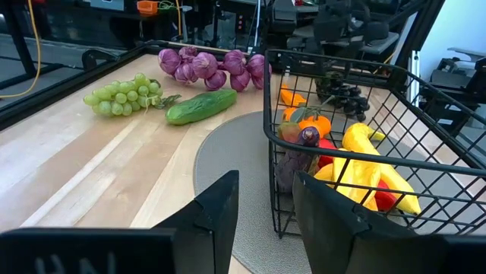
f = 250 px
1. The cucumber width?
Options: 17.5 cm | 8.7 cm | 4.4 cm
4.4 cm
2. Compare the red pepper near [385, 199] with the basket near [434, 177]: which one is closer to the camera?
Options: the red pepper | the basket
the red pepper
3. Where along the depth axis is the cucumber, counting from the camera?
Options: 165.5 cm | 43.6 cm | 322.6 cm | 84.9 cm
43.6 cm
